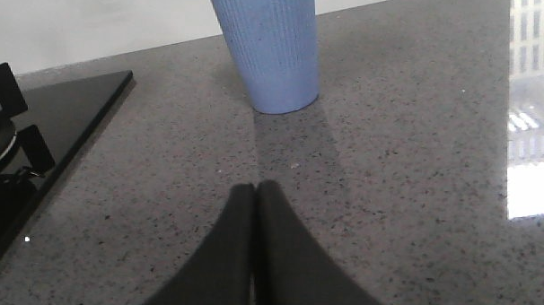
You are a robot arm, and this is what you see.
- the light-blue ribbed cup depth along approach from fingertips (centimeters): 19.7
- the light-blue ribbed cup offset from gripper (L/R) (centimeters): 0.8 right
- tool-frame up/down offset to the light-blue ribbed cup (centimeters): 0.5 up
